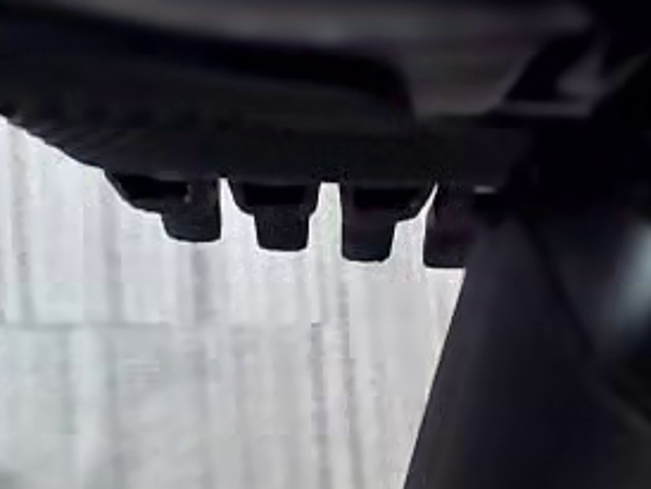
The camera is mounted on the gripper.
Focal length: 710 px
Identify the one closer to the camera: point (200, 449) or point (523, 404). point (523, 404)
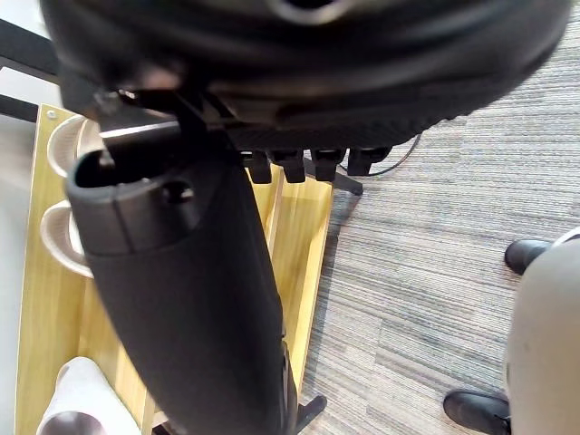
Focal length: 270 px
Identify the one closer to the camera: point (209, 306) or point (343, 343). point (209, 306)
